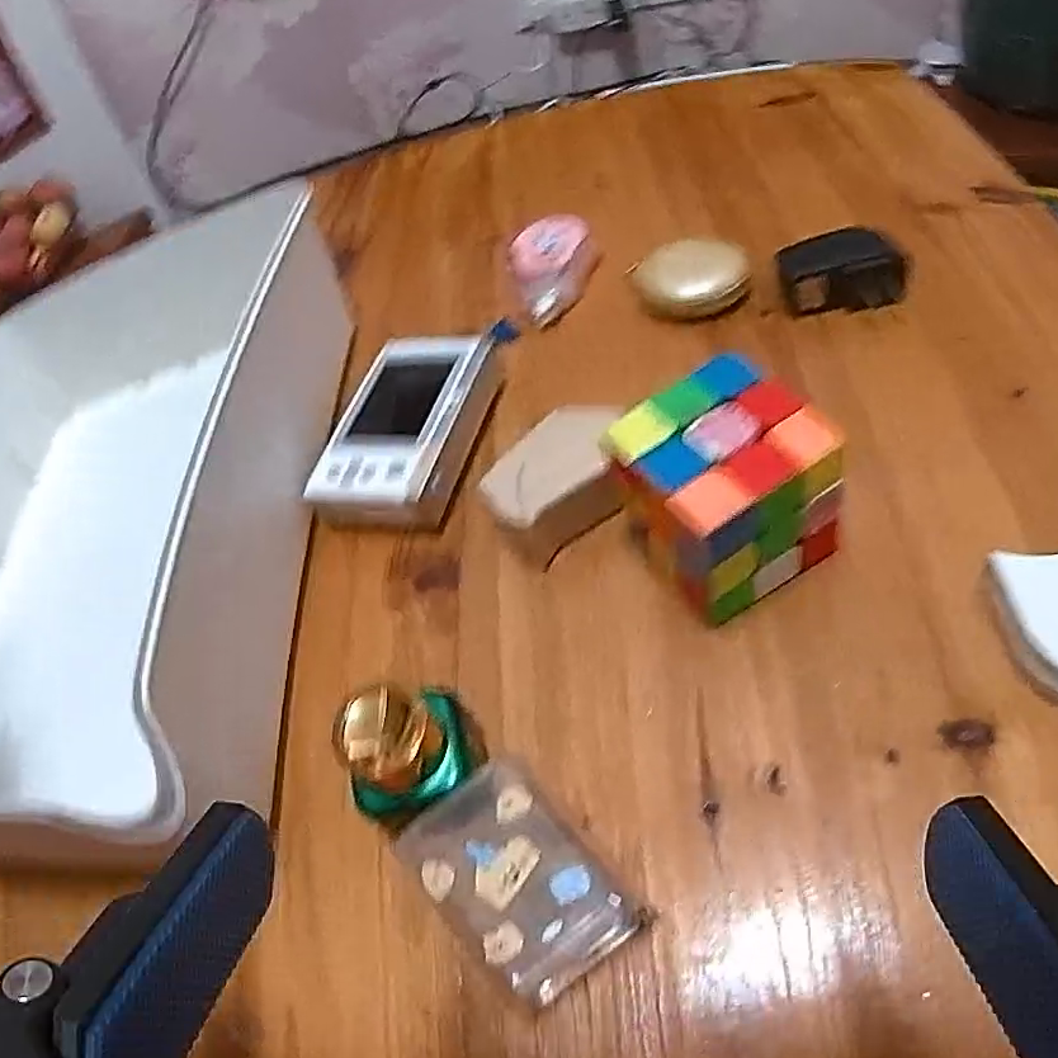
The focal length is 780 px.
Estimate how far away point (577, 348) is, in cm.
35.7
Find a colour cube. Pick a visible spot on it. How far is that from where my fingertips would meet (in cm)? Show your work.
Where the fingertips would meet: pixel (609, 797), depth: about 12.9 cm
Colour cube: pixel (727, 471), depth: about 22.7 cm
Forward = object depth - fingertip depth = 22.7 - 12.9 = 9.8 cm
Right of the fingertips: about 3.6 cm
Down from the fingertips: about -6.9 cm
Straight-line distance = sqrt(forward^2 + right^2 + down^2) = sqrt(9.8^2 + 3.6^2 + (-6.9)^2) = 12.5 cm
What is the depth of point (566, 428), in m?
0.295
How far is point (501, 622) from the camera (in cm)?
28.1
